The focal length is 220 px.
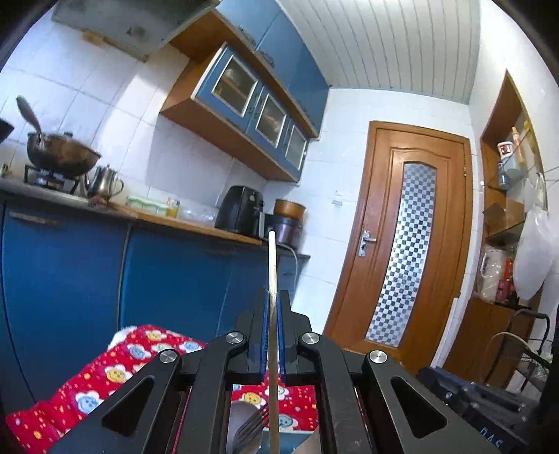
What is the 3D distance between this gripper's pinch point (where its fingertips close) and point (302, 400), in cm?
26.6

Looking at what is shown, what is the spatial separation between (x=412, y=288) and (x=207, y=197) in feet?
4.778

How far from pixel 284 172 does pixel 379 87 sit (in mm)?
1228

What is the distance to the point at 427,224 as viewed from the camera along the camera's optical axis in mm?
1185

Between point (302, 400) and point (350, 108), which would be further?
point (350, 108)

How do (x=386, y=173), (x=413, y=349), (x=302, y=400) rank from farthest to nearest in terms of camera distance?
(x=386, y=173), (x=413, y=349), (x=302, y=400)

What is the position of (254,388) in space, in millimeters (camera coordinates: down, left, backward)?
(235, 31, -281)

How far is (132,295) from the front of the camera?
51.5 centimetres

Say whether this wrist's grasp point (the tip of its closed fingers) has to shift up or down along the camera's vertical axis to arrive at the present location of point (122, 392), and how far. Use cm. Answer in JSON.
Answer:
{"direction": "down", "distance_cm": 1.6}

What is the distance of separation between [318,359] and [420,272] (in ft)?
4.778

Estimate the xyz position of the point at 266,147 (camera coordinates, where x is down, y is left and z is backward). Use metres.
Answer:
(-0.550, 0.050, -1.213)

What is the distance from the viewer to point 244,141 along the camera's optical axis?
3.637ft

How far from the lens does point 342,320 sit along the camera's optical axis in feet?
4.492

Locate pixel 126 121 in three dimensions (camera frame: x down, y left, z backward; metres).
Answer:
(-0.565, 0.710, -0.741)

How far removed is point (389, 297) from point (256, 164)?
128.9cm

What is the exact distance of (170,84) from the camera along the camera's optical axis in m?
0.856

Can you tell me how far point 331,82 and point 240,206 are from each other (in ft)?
4.926

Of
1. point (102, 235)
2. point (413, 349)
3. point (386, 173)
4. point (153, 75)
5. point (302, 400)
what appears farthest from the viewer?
point (386, 173)

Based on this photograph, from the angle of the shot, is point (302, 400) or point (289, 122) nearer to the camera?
point (302, 400)

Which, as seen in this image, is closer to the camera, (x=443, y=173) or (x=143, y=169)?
(x=143, y=169)

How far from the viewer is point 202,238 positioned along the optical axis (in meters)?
0.714

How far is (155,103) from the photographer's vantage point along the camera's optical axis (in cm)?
83.3

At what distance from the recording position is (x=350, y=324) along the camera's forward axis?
4.386 ft

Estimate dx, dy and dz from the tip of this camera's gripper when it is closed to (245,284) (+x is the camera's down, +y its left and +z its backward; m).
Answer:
(0.176, 0.140, -0.867)

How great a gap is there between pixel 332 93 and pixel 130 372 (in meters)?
2.231

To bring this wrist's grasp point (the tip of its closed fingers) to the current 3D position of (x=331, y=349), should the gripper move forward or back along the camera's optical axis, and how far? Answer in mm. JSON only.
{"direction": "back", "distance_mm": 58}

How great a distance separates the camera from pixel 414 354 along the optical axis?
3.534ft
